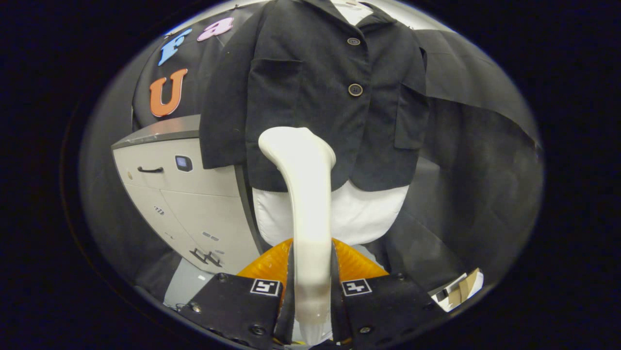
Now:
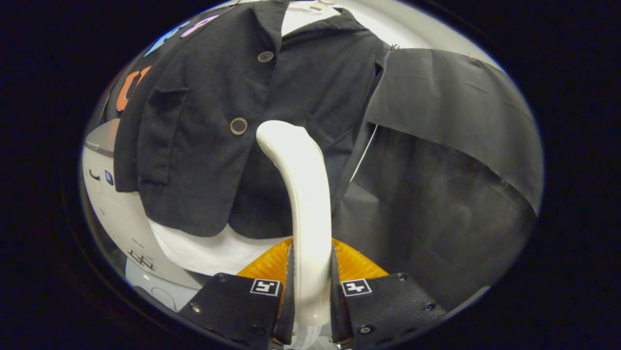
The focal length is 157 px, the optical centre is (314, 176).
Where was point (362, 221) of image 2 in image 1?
[428, 189]
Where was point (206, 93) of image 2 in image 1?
[318, 64]
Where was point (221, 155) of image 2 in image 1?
[347, 112]
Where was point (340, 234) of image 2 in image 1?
[408, 202]
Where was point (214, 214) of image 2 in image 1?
[339, 167]
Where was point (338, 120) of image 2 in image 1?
[416, 88]
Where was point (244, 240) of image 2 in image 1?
[358, 196]
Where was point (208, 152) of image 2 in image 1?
[334, 110]
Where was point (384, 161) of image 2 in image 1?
[438, 129]
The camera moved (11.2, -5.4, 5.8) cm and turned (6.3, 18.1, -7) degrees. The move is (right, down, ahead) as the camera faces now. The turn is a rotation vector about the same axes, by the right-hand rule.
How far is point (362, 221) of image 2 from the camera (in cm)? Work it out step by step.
Match in image 1: (428, 189)
Lens distortion: too large to triangulate
Depth by eye ≈ 82.0 cm
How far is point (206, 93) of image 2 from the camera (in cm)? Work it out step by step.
Match in image 1: (318, 64)
Lens distortion: too large to triangulate
Depth by eye ≈ 13.9 cm
